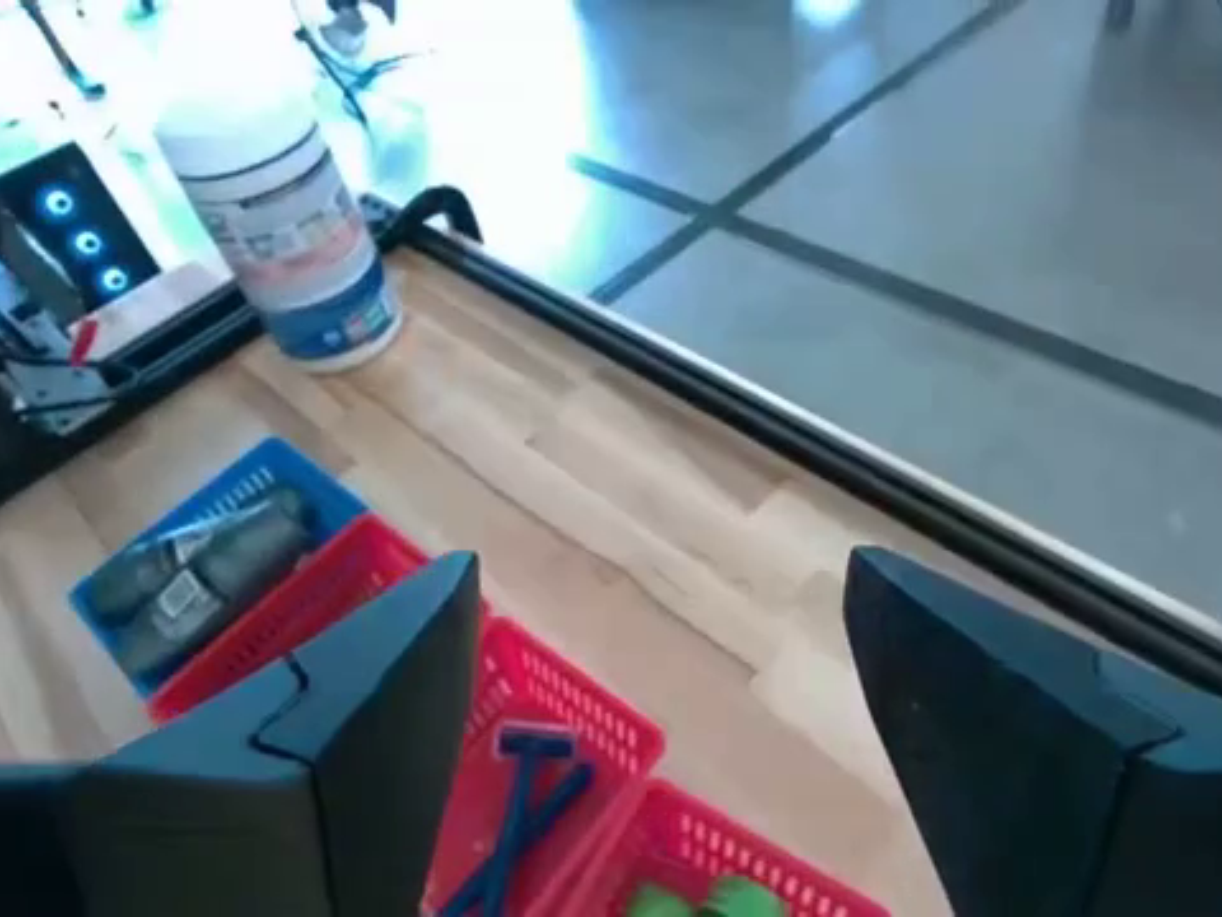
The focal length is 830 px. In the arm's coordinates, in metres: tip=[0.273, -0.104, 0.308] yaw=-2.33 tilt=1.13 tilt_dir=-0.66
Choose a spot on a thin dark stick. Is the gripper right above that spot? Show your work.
Thin dark stick: pixel (515, 831)
Going straight down, the gripper lands: below the image
Offset right in the image ≈ -0.117 m
Offset up in the image ≈ 0.079 m
Image right, in the arm's axes = (cos(yaw), sin(yaw)) = (cos(-2.33), sin(-2.33)) = (-0.688, -0.725)
Image up, in the arm's axes = (-sin(yaw), cos(yaw)) = (0.725, -0.688)
Move = offset right · image right + offset up · image up = -0.117 · (-0.688, -0.725) + 0.079 · (0.725, -0.688) = (0.138, 0.030) m
New position = tip + move = (0.273, -0.104) + (0.138, 0.030) = (0.411, -0.074) m
Distance to move = √(0.138² + 0.030²) = 0.141 m
Lined up (within 0.02 m)? 0.141 ≥ 0.02, so no
